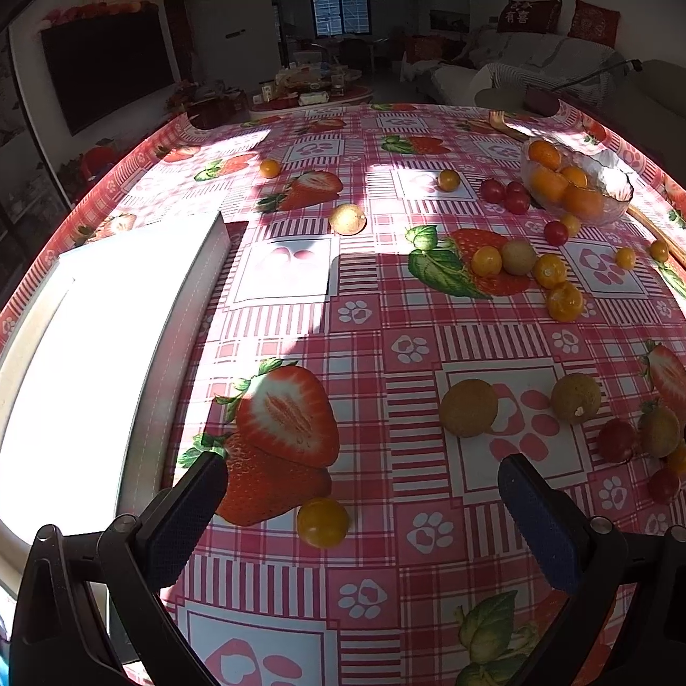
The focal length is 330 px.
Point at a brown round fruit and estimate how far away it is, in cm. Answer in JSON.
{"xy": [470, 403], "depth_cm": 13.1}
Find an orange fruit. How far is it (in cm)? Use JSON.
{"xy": [541, 151], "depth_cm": 23.4}
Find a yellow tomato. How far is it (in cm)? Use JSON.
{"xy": [321, 520], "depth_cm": 11.1}
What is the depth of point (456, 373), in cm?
16.1
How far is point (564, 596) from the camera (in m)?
0.094
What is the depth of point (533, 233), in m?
0.228
